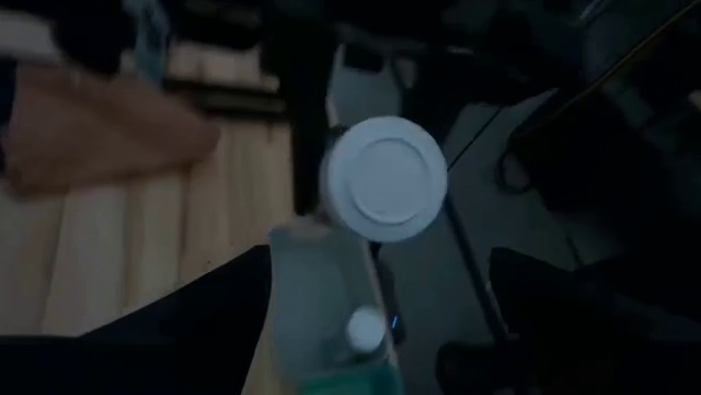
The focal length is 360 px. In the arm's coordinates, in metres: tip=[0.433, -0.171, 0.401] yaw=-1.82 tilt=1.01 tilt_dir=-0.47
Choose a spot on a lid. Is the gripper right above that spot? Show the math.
Lid: at (386, 170)
Where the gripper would land: below the picture
Gap right in the picture ≈ 0.003 m
Gap up in the picture ≈ 0.040 m
Picture right, in the arm's axes = (cos(yaw), sin(yaw)) = (cos(-1.82), sin(-1.82)) = (-0.247, -0.969)
Picture up, in the arm's axes = (-sin(yaw), cos(yaw)) = (0.969, -0.247)
Move = gap right × picture right + gap up × picture up = 0.003 × (-0.247, -0.969) + 0.040 × (0.969, -0.247) = (0.038, -0.013) m
New position = tip + move = (0.433, -0.171) + (0.038, -0.013) = (0.471, -0.184) m
Length of the move = √(0.038² + (-0.013)²) = 0.040 m
Lined up (within 0.02 m)? 0.040 ≥ 0.02, so no
